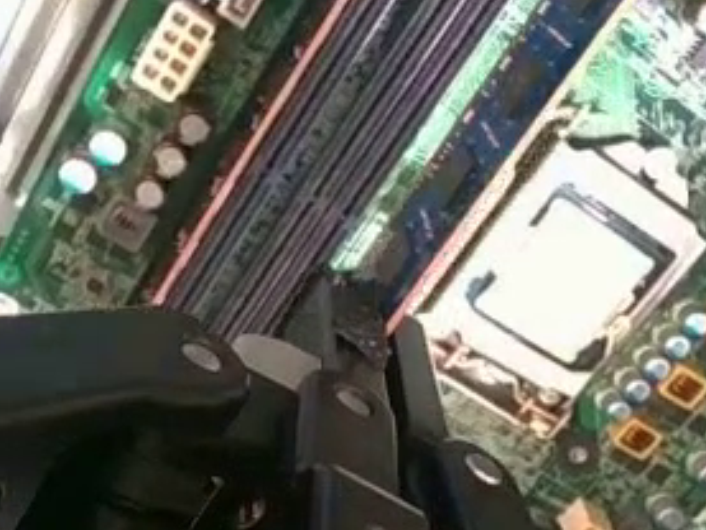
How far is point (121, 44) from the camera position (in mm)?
226

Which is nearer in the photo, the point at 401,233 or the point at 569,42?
the point at 569,42

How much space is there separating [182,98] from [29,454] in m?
0.14

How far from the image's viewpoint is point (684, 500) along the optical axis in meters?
0.28

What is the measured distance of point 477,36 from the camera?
225 mm

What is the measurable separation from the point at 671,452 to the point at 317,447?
0.620 ft

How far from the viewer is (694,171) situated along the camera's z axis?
0.24m

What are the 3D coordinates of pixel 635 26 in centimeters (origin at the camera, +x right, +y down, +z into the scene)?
(6.2, -5.1, 23.0)

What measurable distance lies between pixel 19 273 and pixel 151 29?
0.07 m

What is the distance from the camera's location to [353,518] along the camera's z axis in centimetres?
9.2

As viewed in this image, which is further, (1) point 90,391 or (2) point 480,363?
(2) point 480,363

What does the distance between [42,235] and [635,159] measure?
0.14 metres

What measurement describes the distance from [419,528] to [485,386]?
164 mm

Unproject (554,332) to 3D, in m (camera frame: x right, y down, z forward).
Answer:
(0.050, 0.017, 0.251)

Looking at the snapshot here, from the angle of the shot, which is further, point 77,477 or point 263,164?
point 263,164

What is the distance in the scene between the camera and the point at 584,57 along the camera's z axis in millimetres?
220

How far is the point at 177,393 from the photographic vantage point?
103 millimetres

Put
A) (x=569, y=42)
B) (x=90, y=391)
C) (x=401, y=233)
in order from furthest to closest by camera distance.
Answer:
1. (x=401, y=233)
2. (x=569, y=42)
3. (x=90, y=391)

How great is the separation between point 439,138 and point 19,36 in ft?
0.33

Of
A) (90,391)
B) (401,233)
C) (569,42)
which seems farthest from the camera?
(401,233)

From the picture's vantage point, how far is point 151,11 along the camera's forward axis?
0.727 feet

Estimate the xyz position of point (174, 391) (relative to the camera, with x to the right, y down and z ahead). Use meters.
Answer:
(-0.018, 0.013, 0.103)

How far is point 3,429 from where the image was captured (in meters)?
0.08
